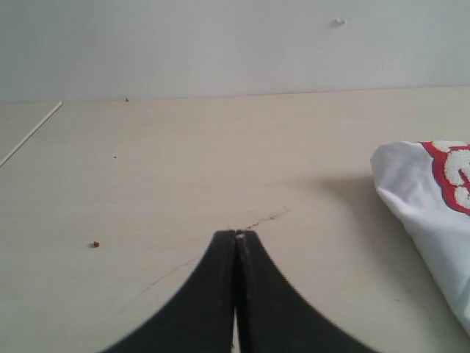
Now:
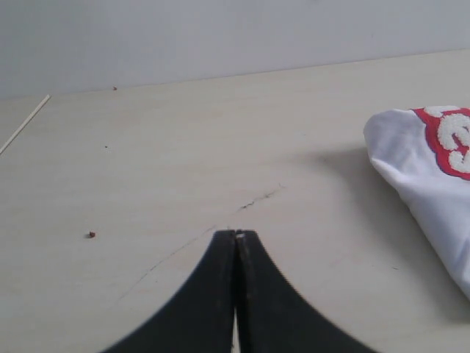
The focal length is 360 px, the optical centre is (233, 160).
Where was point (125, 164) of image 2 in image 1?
[132, 176]
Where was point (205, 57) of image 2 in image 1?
[217, 77]
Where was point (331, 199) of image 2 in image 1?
[336, 226]
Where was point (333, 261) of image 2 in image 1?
[336, 289]
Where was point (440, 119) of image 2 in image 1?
[447, 154]
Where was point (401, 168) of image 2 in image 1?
[406, 200]
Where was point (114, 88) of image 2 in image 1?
[126, 100]
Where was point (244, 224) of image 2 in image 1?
hidden
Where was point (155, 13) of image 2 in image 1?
[172, 31]
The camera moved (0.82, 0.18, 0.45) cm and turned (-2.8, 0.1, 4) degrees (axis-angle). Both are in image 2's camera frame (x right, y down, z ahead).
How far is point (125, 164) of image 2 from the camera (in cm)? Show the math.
Match in image 1: (132, 176)
Lens distortion: small
With the camera's turn undone = (132, 176) rotated by (2.8, -0.1, -4) degrees = (132, 165)
Parallax in x = 132 - 125 = 7 px, too small to triangulate
Estimated depth ≈ 46.6 cm
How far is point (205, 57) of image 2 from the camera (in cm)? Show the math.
Match in image 1: (217, 77)
Lens distortion: small
With the camera's turn undone = (217, 77) rotated by (2.8, -0.1, -4) degrees = (210, 60)
Parallax in x = 210 - 205 = 5 px, too small to triangulate
Estimated depth ≈ 64.0 cm
